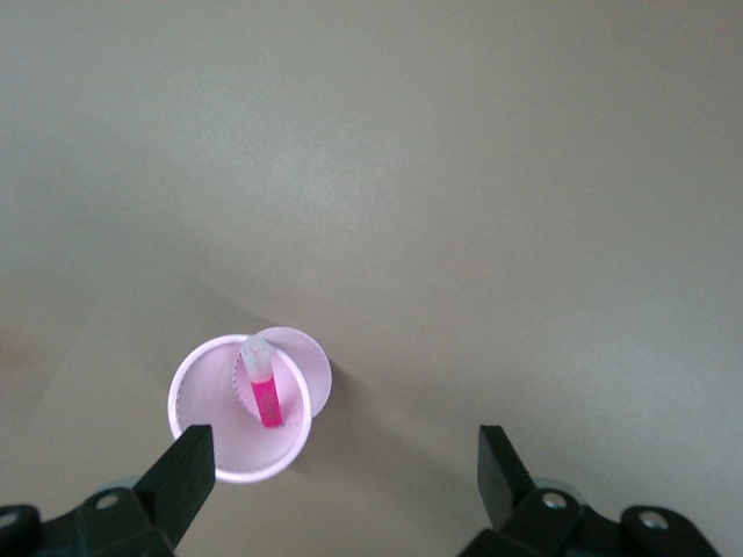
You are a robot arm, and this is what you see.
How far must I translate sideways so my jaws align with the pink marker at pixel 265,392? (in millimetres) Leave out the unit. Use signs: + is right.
-61

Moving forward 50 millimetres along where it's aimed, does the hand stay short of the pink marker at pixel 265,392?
Yep.

